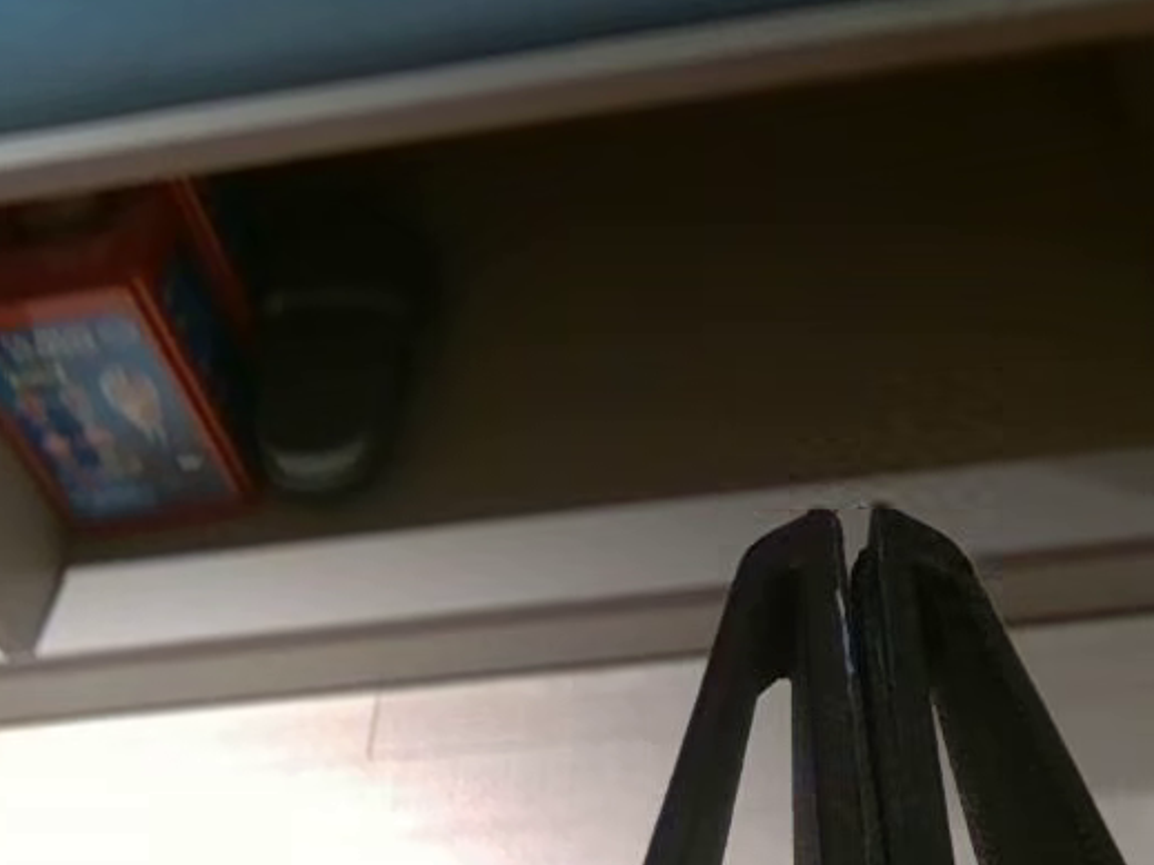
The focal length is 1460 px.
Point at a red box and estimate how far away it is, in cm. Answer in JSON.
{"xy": [90, 334], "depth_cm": 88.9}
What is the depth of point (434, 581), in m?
0.94
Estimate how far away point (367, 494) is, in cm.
99.4
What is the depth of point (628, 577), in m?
0.91
